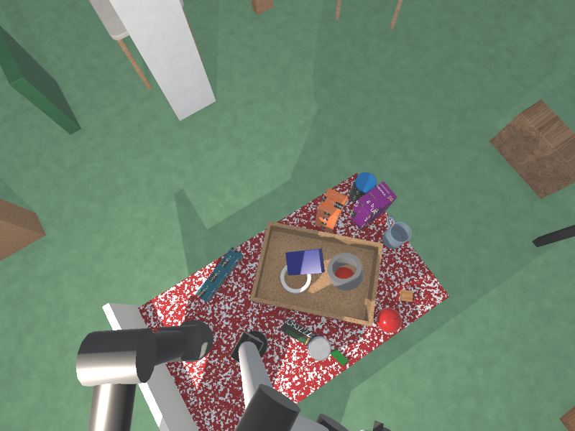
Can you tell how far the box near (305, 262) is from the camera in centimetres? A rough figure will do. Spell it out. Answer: One hundred ten centimetres.
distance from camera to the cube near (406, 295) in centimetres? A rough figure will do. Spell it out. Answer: One hundred fourteen centimetres.
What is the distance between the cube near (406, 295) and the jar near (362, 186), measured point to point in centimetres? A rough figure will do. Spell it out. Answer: Thirty-eight centimetres.
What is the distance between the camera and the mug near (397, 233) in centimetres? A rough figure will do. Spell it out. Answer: One hundred twenty-two centimetres.
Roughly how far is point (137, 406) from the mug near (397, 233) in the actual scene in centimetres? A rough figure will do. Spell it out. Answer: One hundred fifty-seven centimetres.
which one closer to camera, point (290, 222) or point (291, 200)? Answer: Point (290, 222).
